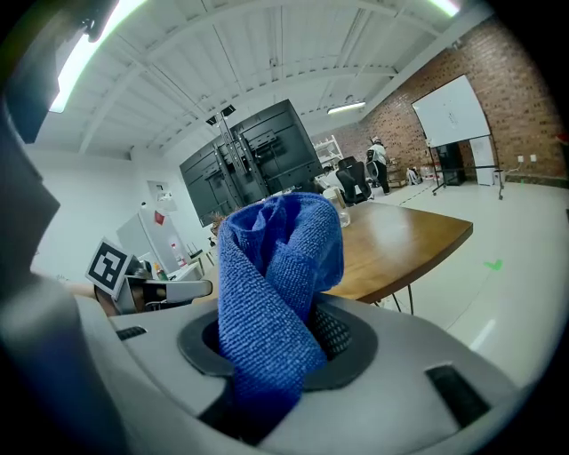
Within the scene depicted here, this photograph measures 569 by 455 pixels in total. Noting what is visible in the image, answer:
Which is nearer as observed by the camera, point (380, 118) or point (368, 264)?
point (368, 264)

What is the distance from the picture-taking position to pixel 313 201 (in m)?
0.098

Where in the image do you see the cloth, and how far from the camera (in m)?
(277, 284), 0.076 m

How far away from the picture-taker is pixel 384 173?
2.725 m

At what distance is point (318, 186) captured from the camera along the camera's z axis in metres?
2.402

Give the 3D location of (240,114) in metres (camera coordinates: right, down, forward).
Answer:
(-0.840, -2.232, 2.140)

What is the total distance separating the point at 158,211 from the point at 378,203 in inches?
86.06

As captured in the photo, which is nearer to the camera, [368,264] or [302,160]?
[368,264]

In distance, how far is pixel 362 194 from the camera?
2.119m

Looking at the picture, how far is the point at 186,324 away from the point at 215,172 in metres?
1.128

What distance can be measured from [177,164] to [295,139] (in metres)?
2.930

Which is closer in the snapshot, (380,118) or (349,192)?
(349,192)

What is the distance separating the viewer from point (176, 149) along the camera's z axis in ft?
6.823

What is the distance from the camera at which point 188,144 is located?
2128 mm

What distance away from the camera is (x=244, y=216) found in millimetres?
100

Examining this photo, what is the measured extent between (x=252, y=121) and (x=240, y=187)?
21.55 inches

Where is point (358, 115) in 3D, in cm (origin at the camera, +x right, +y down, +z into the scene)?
(230.7, -340.0, 306.5)

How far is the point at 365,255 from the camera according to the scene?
29.1 cm
